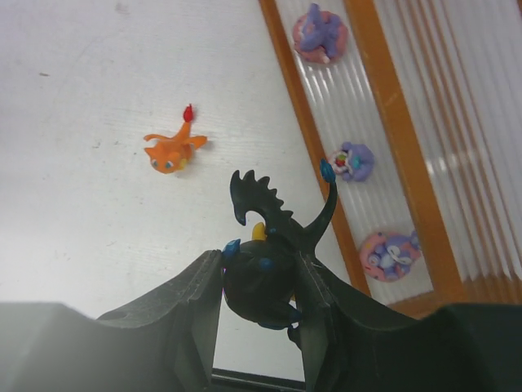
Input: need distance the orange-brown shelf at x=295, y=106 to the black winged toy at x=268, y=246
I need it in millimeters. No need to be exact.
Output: 268 millimetres
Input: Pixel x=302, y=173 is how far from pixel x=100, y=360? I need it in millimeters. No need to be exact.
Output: 375 millimetres
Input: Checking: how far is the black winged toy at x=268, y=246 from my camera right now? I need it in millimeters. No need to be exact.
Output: 145 millimetres
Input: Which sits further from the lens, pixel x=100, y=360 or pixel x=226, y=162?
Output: pixel x=226, y=162
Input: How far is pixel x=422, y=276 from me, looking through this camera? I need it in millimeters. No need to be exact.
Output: 404 millimetres
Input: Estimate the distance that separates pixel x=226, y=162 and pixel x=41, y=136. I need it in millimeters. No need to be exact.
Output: 243 millimetres
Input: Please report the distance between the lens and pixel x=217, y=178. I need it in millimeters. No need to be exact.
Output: 408 millimetres
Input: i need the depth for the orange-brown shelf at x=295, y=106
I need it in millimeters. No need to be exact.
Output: 378 millimetres
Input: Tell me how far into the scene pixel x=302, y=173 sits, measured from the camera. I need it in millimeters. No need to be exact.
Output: 405 millimetres
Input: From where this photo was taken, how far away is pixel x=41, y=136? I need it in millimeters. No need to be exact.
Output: 409 millimetres
